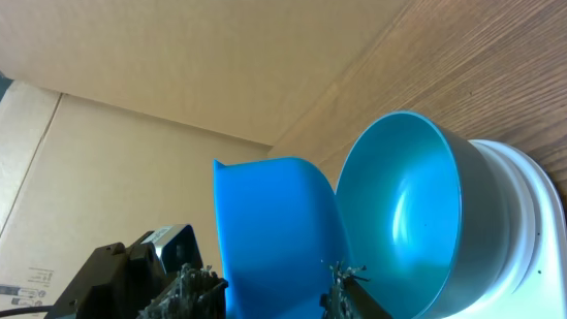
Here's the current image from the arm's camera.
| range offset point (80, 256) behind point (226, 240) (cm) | 71.8 |
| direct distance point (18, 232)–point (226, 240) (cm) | 92.9 |
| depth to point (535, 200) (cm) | 23.5 |
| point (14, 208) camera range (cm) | 78.6 |
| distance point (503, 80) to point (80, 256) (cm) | 93.9 |
